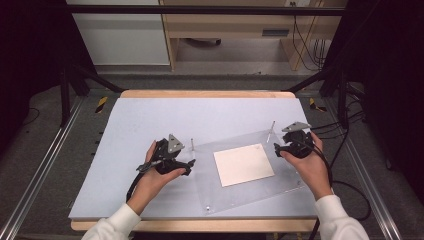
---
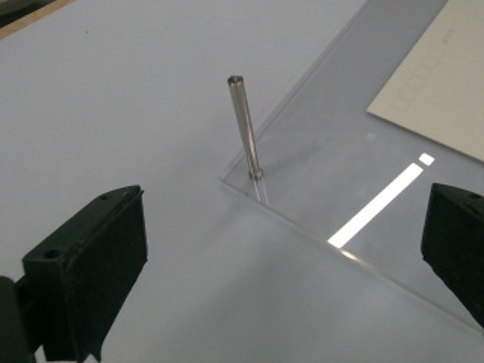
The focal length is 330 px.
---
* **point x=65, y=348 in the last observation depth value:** 2.5 inches
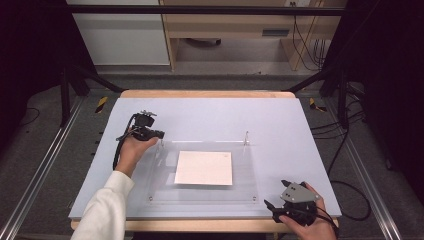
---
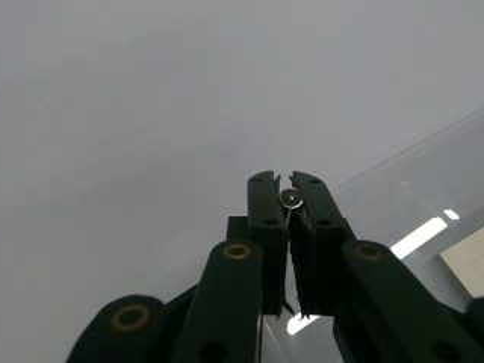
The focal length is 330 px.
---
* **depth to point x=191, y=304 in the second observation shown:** 6.0 inches
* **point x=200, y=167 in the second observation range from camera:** 7.5 inches
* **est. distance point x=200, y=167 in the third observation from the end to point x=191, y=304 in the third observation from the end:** 3.0 inches
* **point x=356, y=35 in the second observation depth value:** 8.9 inches
